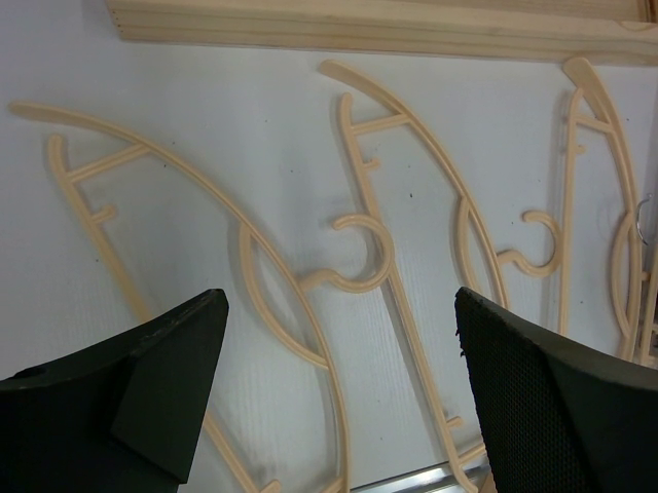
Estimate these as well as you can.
- Would you say the surface at x=565, y=427 sits under 10 centimetres away from the camera?
- yes
- is the surface at x=521, y=88 closer than 60 centimetres to the camera
- yes
- Now find how far the surface at x=429, y=232 is from the surface at x=521, y=88. Measure in centimeters.
- 18.5 centimetres
- distance camera the surface at x=391, y=194
Measure in centimeters.
- 35.9 centimetres
- how about the surface at x=600, y=126, is it farther than 60 centimetres from the camera
- no
